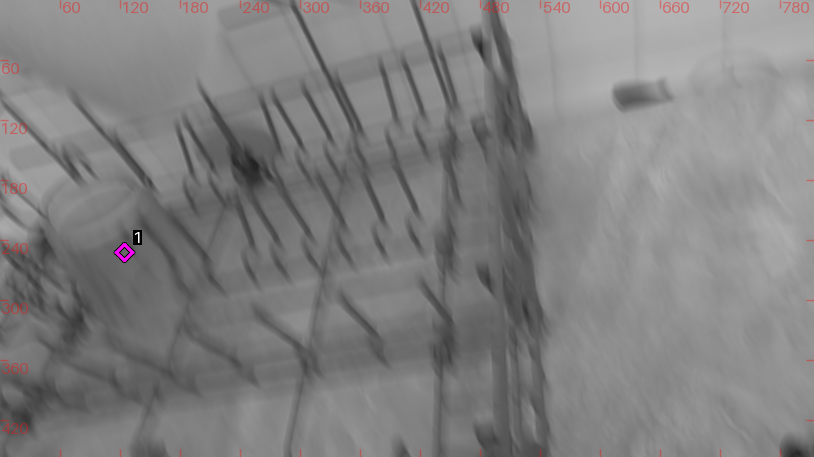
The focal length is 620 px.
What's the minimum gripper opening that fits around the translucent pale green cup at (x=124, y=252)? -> about 3.0 inches
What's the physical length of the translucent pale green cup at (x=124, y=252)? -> about 4.6 inches
